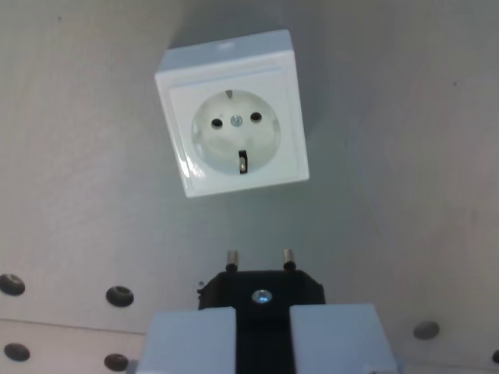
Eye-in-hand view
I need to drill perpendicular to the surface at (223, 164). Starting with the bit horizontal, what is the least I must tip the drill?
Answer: approximately 15°
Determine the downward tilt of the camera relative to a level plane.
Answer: approximately 64°
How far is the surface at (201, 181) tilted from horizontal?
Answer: approximately 0°
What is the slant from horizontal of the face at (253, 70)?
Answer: approximately 23°
